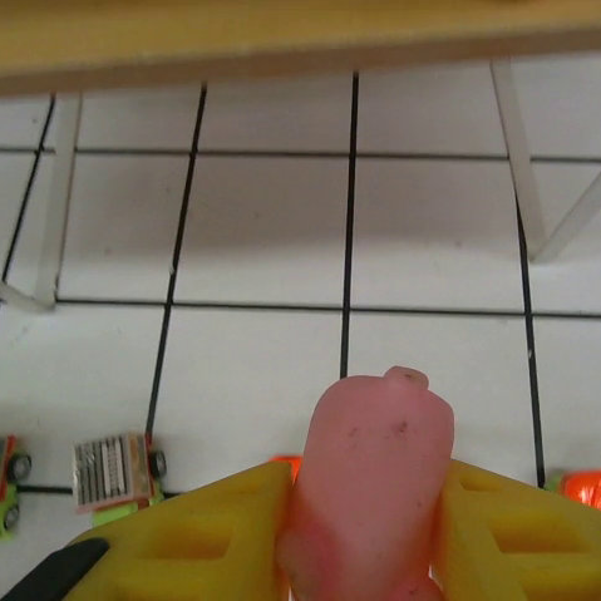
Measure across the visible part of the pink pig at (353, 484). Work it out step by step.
Actual size ≈ 2.3 cm
Edge pixels: (297, 480), (439, 490)
Apparent size = sqrt((439 - 297)^2 + (490 - 480)^2) = 142 px
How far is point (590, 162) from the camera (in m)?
0.301
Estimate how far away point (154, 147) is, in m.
0.312
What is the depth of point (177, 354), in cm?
26.9
